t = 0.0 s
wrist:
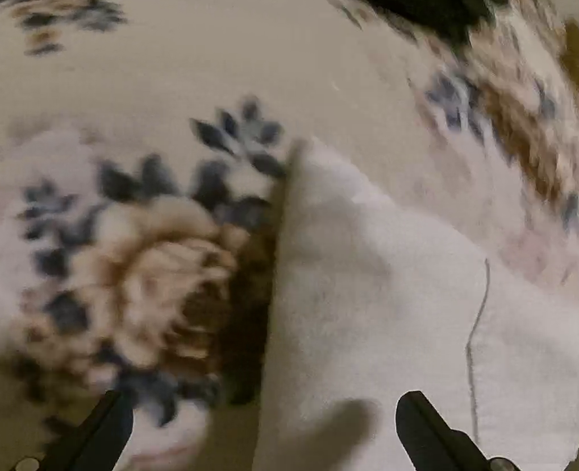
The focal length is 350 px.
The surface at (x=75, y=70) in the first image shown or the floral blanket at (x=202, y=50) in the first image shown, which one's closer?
surface at (x=75, y=70) in the first image shown
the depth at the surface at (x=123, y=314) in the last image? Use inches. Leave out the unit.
7.3
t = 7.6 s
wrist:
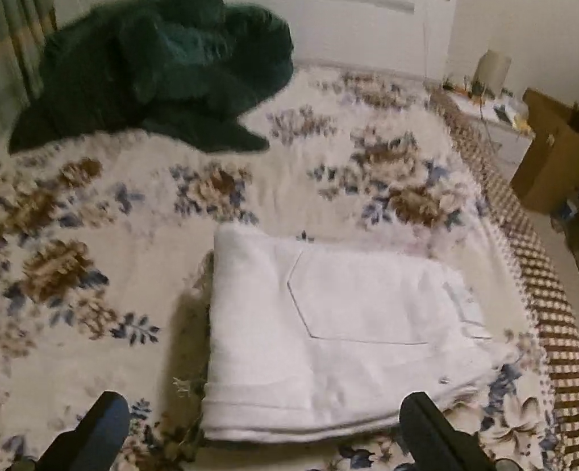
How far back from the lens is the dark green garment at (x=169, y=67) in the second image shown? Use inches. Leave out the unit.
32.8
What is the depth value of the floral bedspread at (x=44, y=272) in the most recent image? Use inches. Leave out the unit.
22.3
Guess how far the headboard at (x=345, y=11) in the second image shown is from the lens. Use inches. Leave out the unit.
49.9
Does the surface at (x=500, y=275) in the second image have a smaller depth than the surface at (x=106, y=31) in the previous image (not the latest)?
No
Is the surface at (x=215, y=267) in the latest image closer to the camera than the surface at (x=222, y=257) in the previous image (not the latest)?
No
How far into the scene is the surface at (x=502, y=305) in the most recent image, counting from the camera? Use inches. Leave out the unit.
23.4
